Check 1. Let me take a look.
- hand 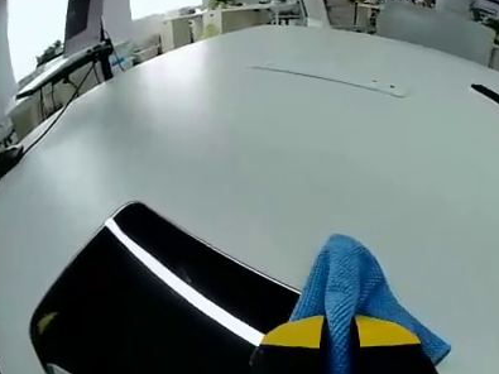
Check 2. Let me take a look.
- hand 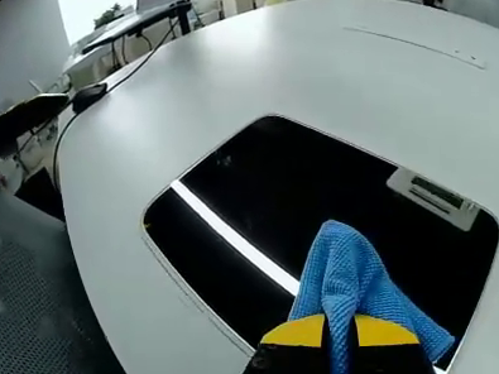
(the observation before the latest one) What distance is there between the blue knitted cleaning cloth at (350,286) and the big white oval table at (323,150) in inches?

~6.2 inches

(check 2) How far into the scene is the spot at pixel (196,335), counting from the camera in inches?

~5.4 inches

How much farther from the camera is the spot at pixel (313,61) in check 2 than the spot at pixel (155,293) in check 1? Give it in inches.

7.9 inches

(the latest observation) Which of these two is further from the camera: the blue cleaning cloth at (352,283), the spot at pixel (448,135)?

the spot at pixel (448,135)

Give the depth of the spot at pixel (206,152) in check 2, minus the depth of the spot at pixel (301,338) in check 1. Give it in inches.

6.4 inches

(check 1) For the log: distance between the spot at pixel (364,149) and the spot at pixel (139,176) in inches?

~8.8 inches

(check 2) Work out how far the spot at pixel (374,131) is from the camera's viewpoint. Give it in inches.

~8.5 inches

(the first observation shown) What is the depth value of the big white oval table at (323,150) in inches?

~9.6 inches

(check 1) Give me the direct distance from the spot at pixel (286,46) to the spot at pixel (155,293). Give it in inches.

~26.3 inches

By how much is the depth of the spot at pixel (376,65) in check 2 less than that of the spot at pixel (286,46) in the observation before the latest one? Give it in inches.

12.7 inches

